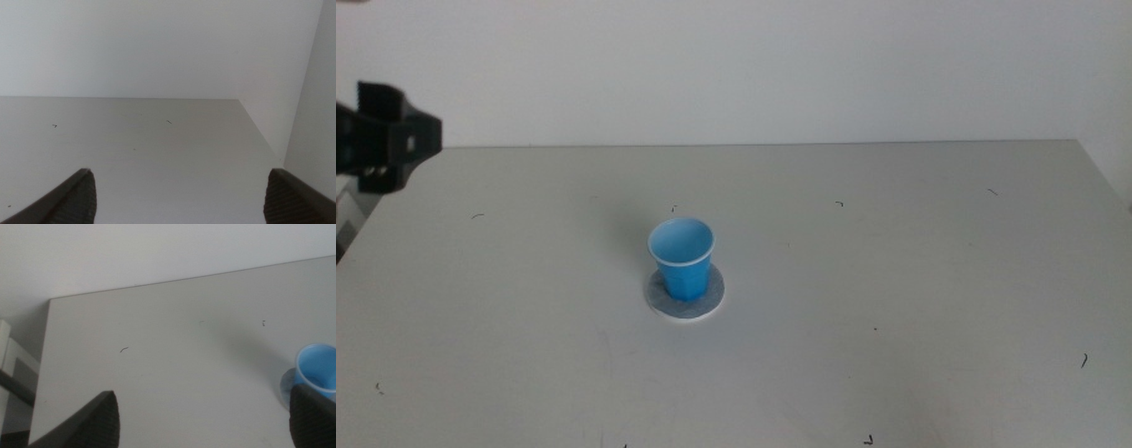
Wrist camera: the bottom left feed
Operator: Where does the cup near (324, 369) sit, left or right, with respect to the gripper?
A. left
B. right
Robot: B. right
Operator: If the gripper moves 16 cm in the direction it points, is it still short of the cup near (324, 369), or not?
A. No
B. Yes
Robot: B. Yes
